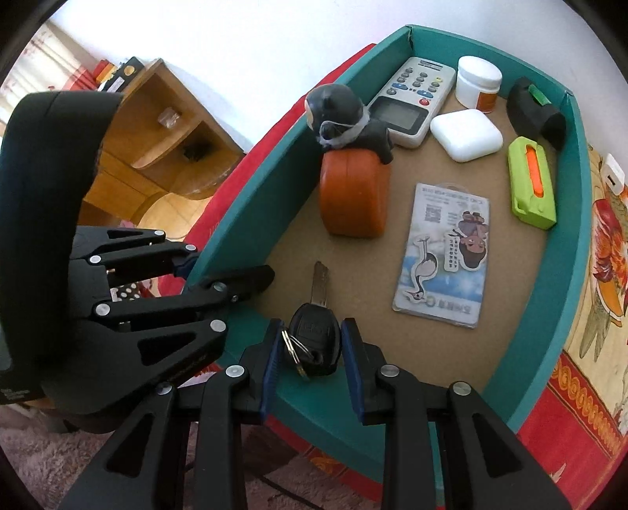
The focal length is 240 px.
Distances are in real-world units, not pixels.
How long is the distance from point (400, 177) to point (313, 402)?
5.95 inches

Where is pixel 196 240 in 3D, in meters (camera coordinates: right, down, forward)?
(-0.109, -0.022, 0.204)

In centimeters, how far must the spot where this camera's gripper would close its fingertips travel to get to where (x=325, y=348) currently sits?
1.8

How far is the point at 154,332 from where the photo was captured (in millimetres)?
77

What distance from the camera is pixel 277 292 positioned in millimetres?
163

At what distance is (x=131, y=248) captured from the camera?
0.108m

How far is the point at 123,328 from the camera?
7.6 cm

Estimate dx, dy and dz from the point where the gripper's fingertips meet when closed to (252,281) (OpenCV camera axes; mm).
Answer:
(-39, -26, 15)

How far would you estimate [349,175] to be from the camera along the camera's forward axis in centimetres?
11.7

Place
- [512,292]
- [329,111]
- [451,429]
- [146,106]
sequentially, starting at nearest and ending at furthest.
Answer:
[451,429] < [329,111] < [512,292] < [146,106]

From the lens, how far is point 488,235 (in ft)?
0.413

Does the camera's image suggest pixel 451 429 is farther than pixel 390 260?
No

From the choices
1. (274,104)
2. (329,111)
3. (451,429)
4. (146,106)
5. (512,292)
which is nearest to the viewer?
(451,429)

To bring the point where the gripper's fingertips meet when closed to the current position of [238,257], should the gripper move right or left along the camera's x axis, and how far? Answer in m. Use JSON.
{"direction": "left", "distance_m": 0.048}

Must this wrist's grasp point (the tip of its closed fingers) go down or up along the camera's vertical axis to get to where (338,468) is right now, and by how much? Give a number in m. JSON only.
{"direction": "down", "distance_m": 0.103}

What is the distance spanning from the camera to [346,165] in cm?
11.7

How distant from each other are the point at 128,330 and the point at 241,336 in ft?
0.212

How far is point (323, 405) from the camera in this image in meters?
0.101

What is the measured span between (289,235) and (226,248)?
0.172 feet

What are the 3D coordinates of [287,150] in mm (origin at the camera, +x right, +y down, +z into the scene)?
(-16, -66, 129)

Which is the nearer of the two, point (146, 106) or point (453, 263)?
point (453, 263)

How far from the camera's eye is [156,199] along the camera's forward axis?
1.440m

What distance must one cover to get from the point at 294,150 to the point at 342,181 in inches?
1.55

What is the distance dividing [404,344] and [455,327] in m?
0.033

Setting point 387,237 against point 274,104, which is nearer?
point 387,237

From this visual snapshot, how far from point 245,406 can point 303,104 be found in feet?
0.835

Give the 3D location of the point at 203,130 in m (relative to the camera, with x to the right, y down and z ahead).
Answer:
(-0.550, -0.662, 0.971)
